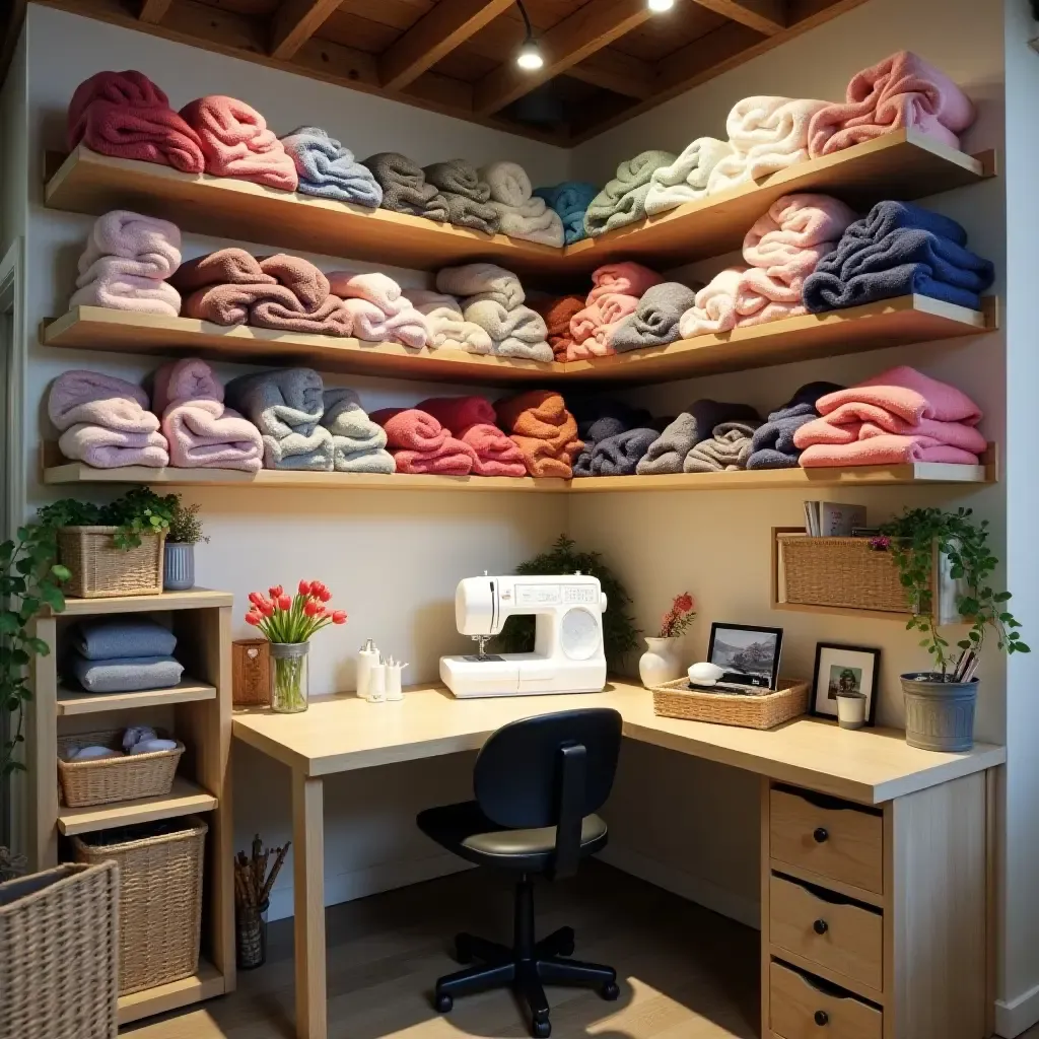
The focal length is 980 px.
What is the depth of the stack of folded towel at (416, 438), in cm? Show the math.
Edges: (371, 415), (471, 473)
Physical span: about 32.6 cm
Span in pixels = sqrt((471 - 371)^2 + (473 - 415)^2) = 116 px
Depth = focal length * physical span / span in pixels = 980 * 32.6 / 116 = 275.4 cm
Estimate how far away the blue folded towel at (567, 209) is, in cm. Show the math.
Edges: (533, 192), (597, 192)
Physical span: about 19.7 cm
Span in pixels = 597 - 533 = 64 px
Depth = focal length * physical span / span in pixels = 980 * 19.7 / 64 = 301.7 cm
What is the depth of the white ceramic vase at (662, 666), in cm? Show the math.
Edges: (651, 637), (651, 689)
Physical span: about 15.5 cm
Span in pixels = 689 - 637 = 52 px
Depth = focal length * physical span / span in pixels = 980 * 15.5 / 52 = 292.1 cm
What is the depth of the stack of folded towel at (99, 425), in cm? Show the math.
Edges: (48, 418), (157, 418)
Physical span: about 25.8 cm
Span in pixels = 157 - 48 = 109 px
Depth = focal length * physical span / span in pixels = 980 * 25.8 / 109 = 232.0 cm
